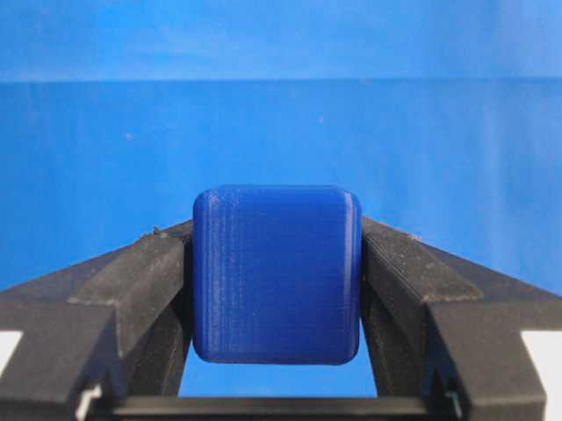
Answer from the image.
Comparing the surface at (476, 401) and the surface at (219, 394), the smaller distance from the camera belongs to the surface at (476, 401).
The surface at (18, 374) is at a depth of 8.8 cm.
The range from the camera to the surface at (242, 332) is 12.6 cm.
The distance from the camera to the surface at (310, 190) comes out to 12.8 cm.
